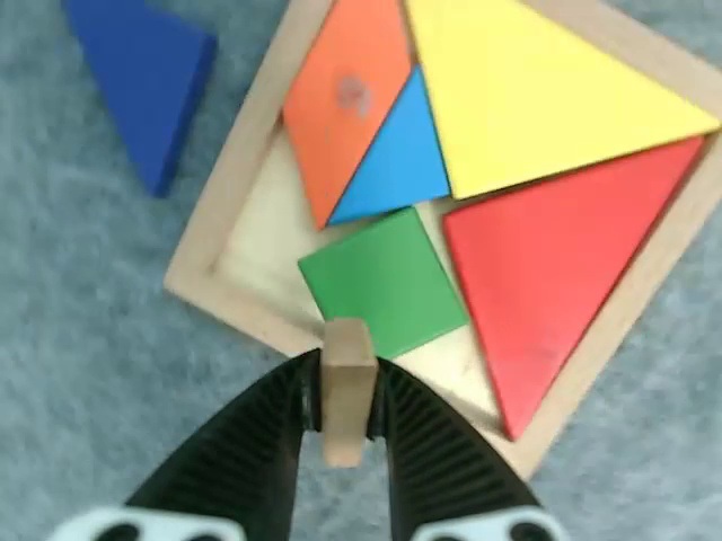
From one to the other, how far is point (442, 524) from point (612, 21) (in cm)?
12.0

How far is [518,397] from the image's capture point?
0.144 m

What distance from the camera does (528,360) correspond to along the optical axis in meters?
0.142

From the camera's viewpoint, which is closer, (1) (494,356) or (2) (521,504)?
(2) (521,504)

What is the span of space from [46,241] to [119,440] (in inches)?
2.69

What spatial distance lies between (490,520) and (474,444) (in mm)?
17

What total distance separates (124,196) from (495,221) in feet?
0.360

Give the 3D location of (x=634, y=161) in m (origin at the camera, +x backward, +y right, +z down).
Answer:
(-0.130, 0.067, -0.028)

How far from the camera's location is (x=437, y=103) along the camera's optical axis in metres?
0.131

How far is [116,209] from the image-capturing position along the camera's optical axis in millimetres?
155

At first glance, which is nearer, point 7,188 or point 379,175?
point 379,175

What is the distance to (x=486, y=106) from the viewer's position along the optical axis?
0.130 metres

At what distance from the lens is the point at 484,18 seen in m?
0.127

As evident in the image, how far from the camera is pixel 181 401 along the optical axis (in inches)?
6.50

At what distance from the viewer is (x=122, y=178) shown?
153 millimetres

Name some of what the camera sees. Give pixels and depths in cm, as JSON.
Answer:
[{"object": "blue triangle", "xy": [142, 79], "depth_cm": 13.9}, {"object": "green square", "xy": [382, 281], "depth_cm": 14.1}, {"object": "tray", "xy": [229, 186], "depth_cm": 14.2}]

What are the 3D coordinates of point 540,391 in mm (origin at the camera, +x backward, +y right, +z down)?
(-143, 47, 34)

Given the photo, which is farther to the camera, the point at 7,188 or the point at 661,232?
the point at 7,188
